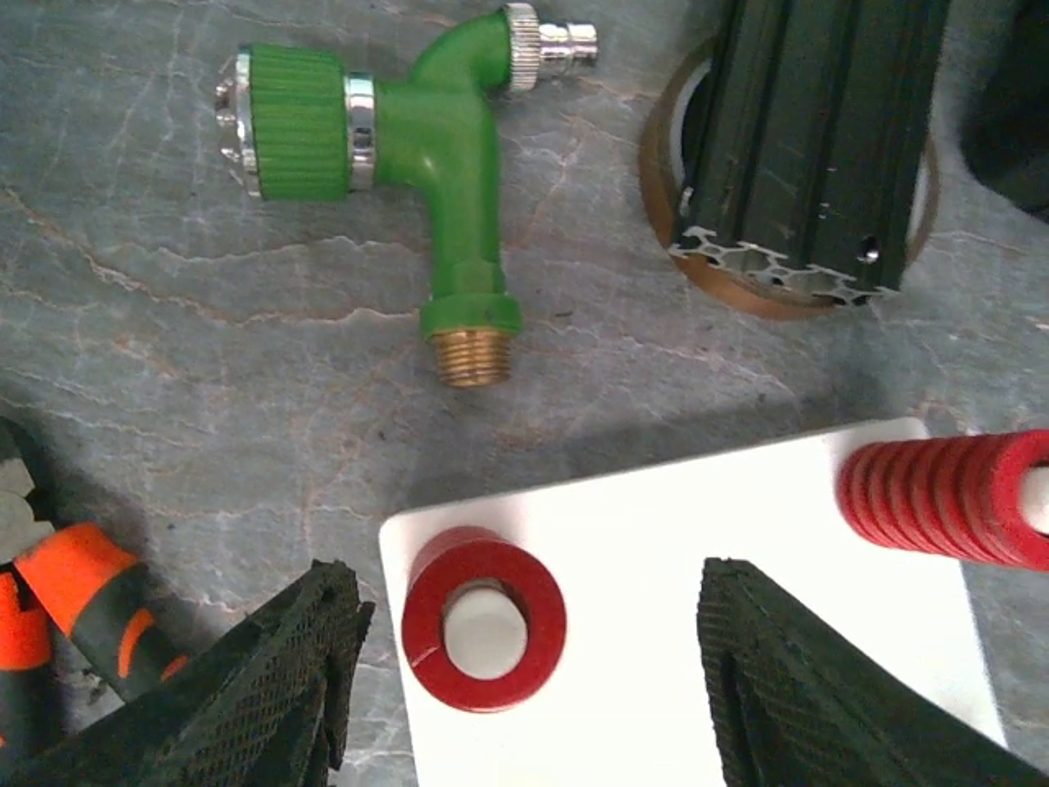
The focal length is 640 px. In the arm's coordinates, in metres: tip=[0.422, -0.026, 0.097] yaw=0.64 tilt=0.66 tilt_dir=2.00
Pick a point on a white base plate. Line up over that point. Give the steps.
White base plate: pixel (625, 540)
Spot straight below the gripper: (523, 609)
Offset right in the picture ≈ 0.036 m
Offset up in the picture ≈ 0.011 m
Picture right, in the arm's axes = (cos(yaw), sin(yaw)) = (cos(0.64), sin(0.64)) = (0.802, 0.597)
Picture up, in the arm's axes = (-sin(yaw), cos(yaw)) = (-0.597, 0.802)
Move = offset right × picture right + offset up × picture up = 0.036 × (0.802, 0.597) + 0.011 × (-0.597, 0.802) = (0.022, 0.030) m
New position = tip + move = (0.422, -0.026) + (0.022, 0.030) = (0.444, 0.004) m
Distance to move = √(0.022² + 0.030²) = 0.037 m
Lined up before the move (within 0.02 m)? 0.037 ≥ 0.02, so no
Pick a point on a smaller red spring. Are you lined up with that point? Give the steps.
Smaller red spring: pixel (920, 495)
Spot straight below the gripper: (523, 609)
Offset right in the picture ≈ 0.097 m
Offset up in the picture ≈ 0.021 m
Picture right, in the arm's axes = (cos(yaw), sin(yaw)) = (cos(0.64), sin(0.64)) = (0.802, 0.597)
Picture up, in the arm's axes = (-sin(yaw), cos(yaw)) = (-0.597, 0.802)
Move = offset right × picture right + offset up × picture up = 0.097 × (0.802, 0.597) + 0.021 × (-0.597, 0.802) = (0.065, 0.075) m
New position = tip + move = (0.422, -0.026) + (0.065, 0.075) = (0.487, 0.049) m
Distance to move = √(0.065² + 0.075²) = 0.099 m
Lined up (within 0.02 m)? 0.099 ≥ 0.02, so no
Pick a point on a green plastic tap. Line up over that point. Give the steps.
Green plastic tap: pixel (312, 130)
Spot straight below the gripper: (523, 609)
Offset right in the picture ≈ -0.049 m
Offset up in the picture ≈ 0.110 m
Picture right, in the arm's axes = (cos(yaw), sin(yaw)) = (cos(0.64), sin(0.64)) = (0.802, 0.597)
Picture up, in the arm's axes = (-sin(yaw), cos(yaw)) = (-0.597, 0.802)
Move = offset right × picture right + offset up × picture up = -0.049 × (0.802, 0.597) + 0.110 × (-0.597, 0.802) = (-0.105, 0.059) m
New position = tip + move = (0.422, -0.026) + (-0.105, 0.059) = (0.317, 0.033) m
Distance to move = √((-0.105)² + 0.059²) = 0.120 m
Lined up before the move (within 0.02 m)? 0.120 ≥ 0.02, so no
